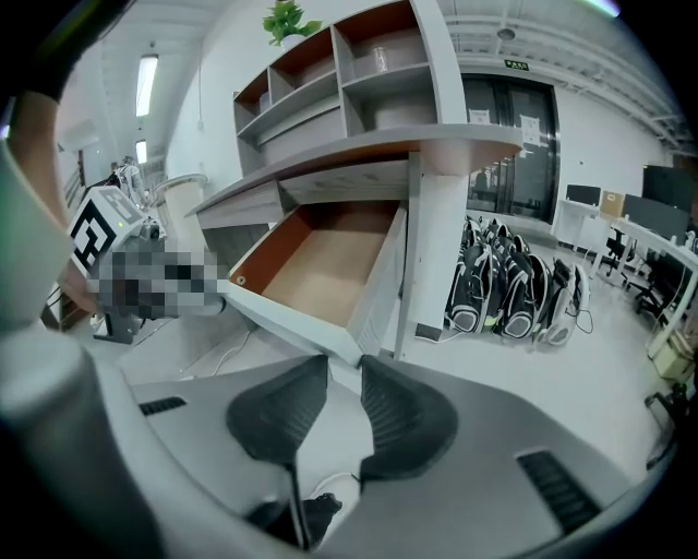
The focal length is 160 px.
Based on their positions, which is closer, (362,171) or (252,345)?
(362,171)

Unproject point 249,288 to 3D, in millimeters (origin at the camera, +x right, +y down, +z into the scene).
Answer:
(-137, 18, 208)

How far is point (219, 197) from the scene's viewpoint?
0.269 metres

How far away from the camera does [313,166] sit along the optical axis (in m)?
0.180

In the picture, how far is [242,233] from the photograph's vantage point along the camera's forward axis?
2.376ft

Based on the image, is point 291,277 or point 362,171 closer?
point 362,171

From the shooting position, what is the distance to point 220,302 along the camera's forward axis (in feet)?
0.516

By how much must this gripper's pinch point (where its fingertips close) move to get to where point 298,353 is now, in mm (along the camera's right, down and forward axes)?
(-234, 323, 634)

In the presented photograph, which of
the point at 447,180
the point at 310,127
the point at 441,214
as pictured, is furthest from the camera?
the point at 310,127

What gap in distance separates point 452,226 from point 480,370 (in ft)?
2.047

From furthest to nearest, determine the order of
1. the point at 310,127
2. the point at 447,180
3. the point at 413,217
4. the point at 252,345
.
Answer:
1. the point at 252,345
2. the point at 310,127
3. the point at 447,180
4. the point at 413,217

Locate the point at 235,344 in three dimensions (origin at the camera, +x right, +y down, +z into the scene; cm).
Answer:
(-64.0, 38.8, 78.8)

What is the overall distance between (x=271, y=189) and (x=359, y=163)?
16.4 cm

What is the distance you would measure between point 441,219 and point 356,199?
398mm

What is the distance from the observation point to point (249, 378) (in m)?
0.063

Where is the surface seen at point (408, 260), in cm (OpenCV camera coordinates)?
(7.1, -1.8, 18.6)

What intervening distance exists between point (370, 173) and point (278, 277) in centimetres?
19.2

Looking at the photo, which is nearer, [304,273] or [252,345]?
[304,273]

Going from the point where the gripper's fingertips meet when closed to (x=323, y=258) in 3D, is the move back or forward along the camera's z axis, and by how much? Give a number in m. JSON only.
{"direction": "forward", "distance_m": 0.135}

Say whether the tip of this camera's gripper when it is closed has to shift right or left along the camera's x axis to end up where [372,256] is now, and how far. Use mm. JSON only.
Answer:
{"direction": "right", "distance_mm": 40}

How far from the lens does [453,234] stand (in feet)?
1.560

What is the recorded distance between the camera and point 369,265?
210 mm

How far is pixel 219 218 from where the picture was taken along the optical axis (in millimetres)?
401

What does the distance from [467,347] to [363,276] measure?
2.548 ft

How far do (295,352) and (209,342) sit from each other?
524mm

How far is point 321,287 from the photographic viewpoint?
210 millimetres

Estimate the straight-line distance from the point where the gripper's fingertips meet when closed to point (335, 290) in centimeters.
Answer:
10.1
